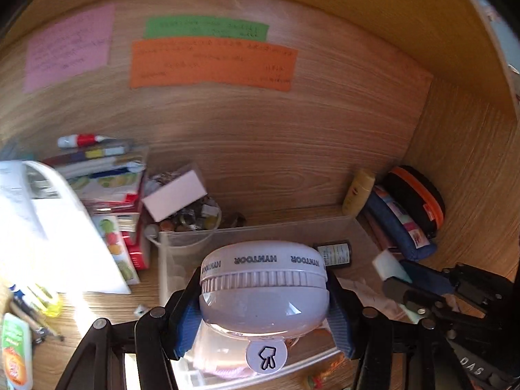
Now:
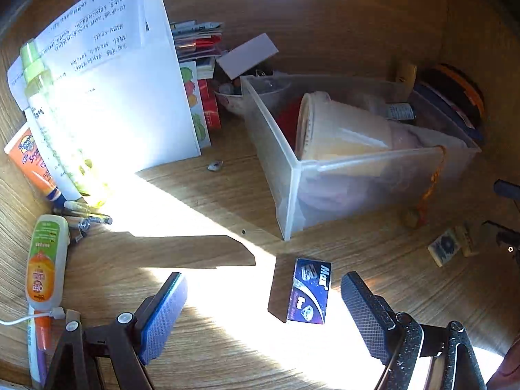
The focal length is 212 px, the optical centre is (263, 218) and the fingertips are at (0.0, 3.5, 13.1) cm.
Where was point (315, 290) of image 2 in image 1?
out of view
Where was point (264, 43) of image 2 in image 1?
[190, 186]
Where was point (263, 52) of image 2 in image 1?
[189, 196]
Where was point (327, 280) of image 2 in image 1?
out of view
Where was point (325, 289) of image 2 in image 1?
out of view
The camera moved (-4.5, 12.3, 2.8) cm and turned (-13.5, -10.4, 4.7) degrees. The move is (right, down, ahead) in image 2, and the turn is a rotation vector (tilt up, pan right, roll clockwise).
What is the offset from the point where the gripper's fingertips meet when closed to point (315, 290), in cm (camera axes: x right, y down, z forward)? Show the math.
In image 1: out of view, so can't triangulate
Estimated depth ≈ 13.9 cm
Right of the camera ≈ 3.6 cm
Down from the camera ≈ 5.0 cm
From the fingertips = (right, down, depth) - fingertips = (3.6, 5.0, 13.9) - (0.0, 3.5, 13.1) = (3.6, 1.5, 0.8) cm
Is that point where the fingertips would close? maybe
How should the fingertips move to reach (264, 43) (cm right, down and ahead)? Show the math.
In image 1: (190, 186)
Lens distortion: too large to triangulate
Estimated depth ≈ 18.7 cm
Right of the camera ≈ 0.0 cm
Down from the camera ≈ -20.8 cm
From the fingertips = (right, down, depth) - fingertips = (0.0, -20.8, 18.7) - (0.0, 3.5, 13.1) = (0.0, -24.3, 5.6) cm
Is that point where the fingertips would close? no
